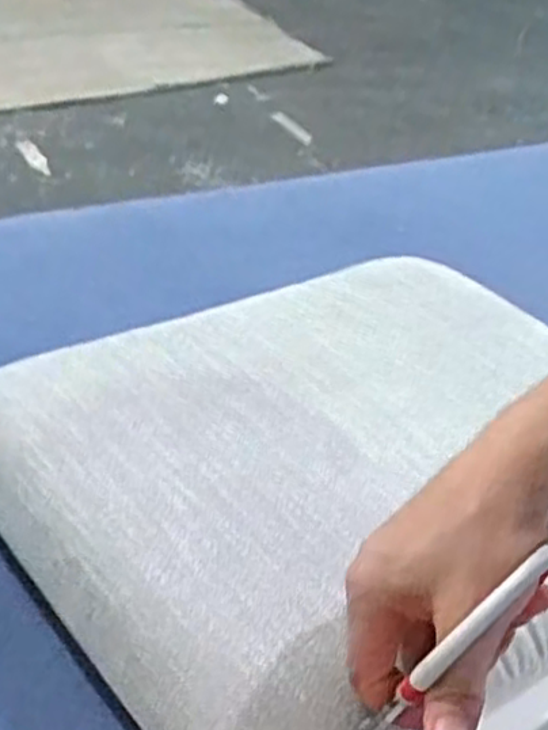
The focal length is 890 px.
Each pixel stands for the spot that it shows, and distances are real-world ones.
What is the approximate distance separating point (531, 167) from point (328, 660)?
864mm

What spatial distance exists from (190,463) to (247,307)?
196 millimetres

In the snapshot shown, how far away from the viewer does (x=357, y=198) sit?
108.8 cm

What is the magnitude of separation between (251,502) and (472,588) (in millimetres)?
181

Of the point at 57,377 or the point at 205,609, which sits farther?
the point at 57,377

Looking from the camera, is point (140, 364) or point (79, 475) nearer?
point (79, 475)

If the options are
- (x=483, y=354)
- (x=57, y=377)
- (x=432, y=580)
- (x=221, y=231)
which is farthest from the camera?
(x=221, y=231)

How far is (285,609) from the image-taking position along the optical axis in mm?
445

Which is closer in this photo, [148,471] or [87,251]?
[148,471]

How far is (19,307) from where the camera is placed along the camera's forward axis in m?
0.84

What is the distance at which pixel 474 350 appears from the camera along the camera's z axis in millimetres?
654

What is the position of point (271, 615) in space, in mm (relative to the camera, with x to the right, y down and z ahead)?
(-2, 127, 441)

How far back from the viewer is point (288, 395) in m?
0.60

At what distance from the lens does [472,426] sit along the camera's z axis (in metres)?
0.58

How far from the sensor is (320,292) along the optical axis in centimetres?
72.8

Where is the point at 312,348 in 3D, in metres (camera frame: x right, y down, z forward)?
(0.029, -0.011, 0.656)

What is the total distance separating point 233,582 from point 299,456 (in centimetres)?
11.3

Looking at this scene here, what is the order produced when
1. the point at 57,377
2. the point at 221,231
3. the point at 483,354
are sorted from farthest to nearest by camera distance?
1. the point at 221,231
2. the point at 483,354
3. the point at 57,377

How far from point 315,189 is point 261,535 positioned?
670mm

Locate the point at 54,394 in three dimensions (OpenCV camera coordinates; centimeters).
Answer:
(-13.5, 2.0, 57.9)

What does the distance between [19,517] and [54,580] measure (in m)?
0.05

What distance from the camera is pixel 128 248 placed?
955 mm

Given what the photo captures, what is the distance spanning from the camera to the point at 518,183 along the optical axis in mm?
1097
